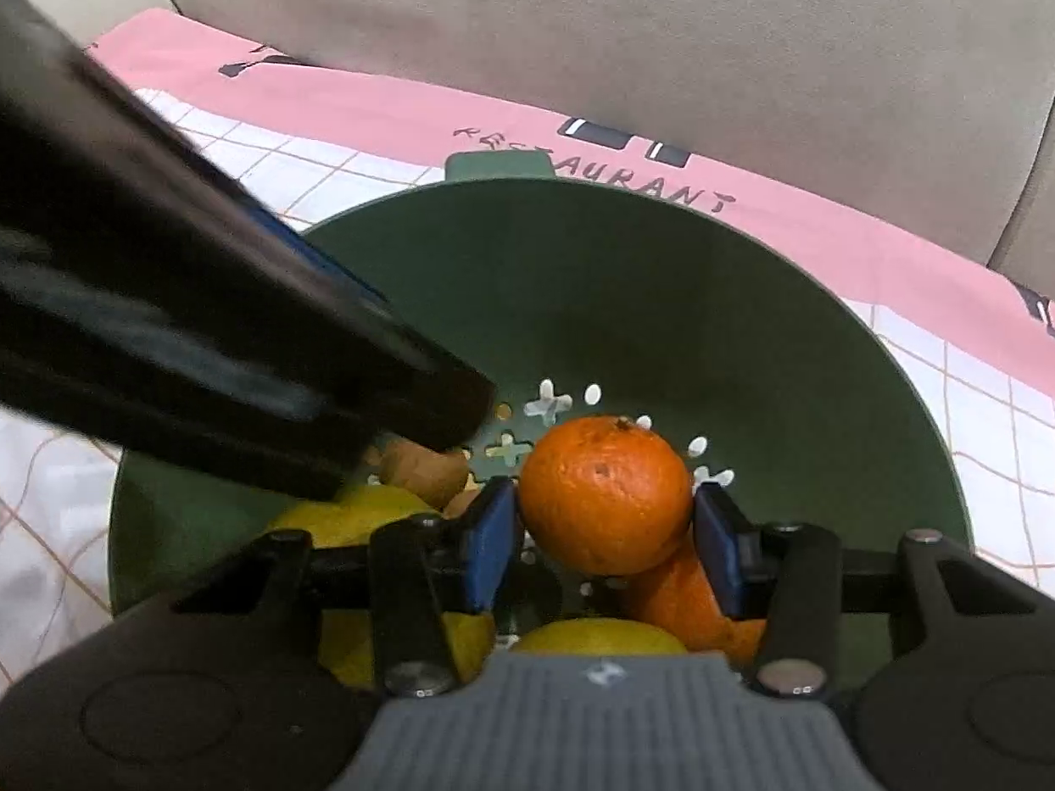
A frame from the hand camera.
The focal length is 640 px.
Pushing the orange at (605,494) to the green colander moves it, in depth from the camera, farther
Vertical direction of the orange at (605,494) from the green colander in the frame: down
